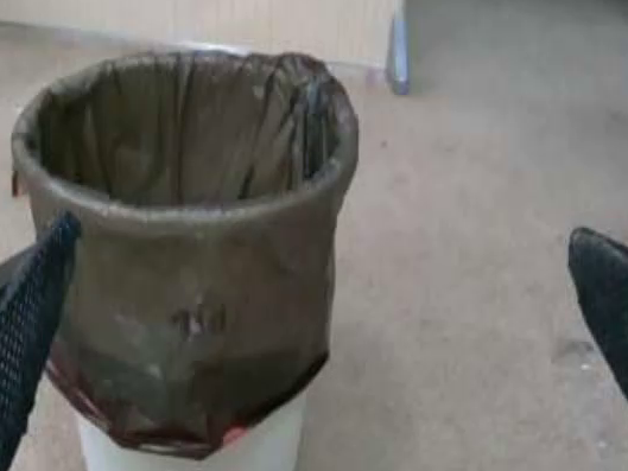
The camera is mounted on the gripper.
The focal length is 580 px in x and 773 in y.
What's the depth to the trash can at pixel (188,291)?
Close to 34.9 centimetres.
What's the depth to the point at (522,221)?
Close to 97.2 centimetres.
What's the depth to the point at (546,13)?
Close to 216.3 centimetres.
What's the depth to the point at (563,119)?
Close to 135.8 centimetres.
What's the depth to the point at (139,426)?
Close to 37.0 centimetres.
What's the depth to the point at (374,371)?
Close to 65.2 centimetres.
